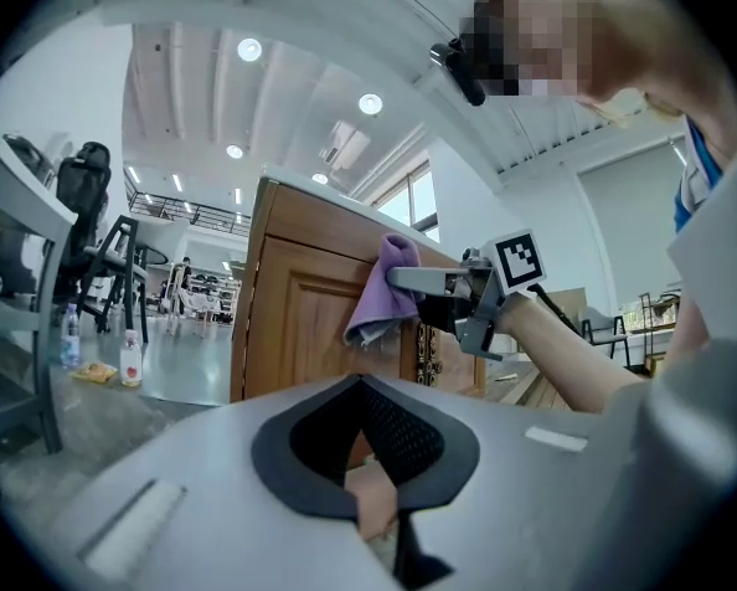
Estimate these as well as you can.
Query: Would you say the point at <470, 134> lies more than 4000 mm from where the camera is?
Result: no
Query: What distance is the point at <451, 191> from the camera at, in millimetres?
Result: 3270
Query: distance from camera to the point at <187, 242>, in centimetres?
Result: 430.6
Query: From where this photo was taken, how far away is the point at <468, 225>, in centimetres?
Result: 296.0
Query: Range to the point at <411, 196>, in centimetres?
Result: 468.4
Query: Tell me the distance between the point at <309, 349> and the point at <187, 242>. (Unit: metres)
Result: 7.132
